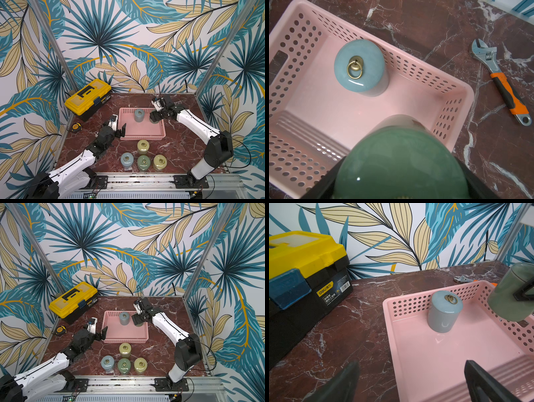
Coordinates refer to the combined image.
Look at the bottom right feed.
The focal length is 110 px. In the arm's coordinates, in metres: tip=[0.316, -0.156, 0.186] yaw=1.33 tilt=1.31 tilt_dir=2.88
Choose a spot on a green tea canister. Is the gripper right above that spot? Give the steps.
Green tea canister: at (507, 306)
Spot straight below the gripper: (407, 392)
Offset right in the image: about 0.196 m
Offset up in the image: about 0.121 m
Image right, in the arm's axes = (cos(yaw), sin(yaw)) = (cos(1.33), sin(1.33)) = (0.238, 0.971)
Image up, in the arm's axes = (-sin(yaw), cos(yaw)) = (-0.971, 0.238)
Move = offset right * image right + offset up * image up = 0.196 * (0.238, 0.971) + 0.121 * (-0.971, 0.238) = (-0.071, 0.219) m
Target = tip + move = (0.316, -0.156) + (-0.071, 0.219) = (0.245, 0.063) m
Length of the move = sqrt((-0.071)^2 + 0.219^2) = 0.230 m
Lined up (within 0.02 m)? 0.230 >= 0.02, so no
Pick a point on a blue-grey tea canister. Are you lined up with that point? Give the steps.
Blue-grey tea canister: at (444, 313)
Spot straight below the gripper: (407, 392)
Offset right in the image: about 0.084 m
Offset up in the image: about 0.141 m
Image right, in the arm's axes = (cos(yaw), sin(yaw)) = (cos(1.33), sin(1.33)) = (0.238, 0.971)
Image up, in the arm's axes = (-sin(yaw), cos(yaw)) = (-0.971, 0.238)
Move = offset right * image right + offset up * image up = 0.084 * (0.238, 0.971) + 0.141 * (-0.971, 0.238) = (-0.117, 0.115) m
Target = tip + move = (0.316, -0.156) + (-0.117, 0.115) = (0.199, -0.041) m
Length of the move = sqrt((-0.117)^2 + 0.115^2) = 0.164 m
Lined up (within 0.02 m)? 0.164 >= 0.02, so no
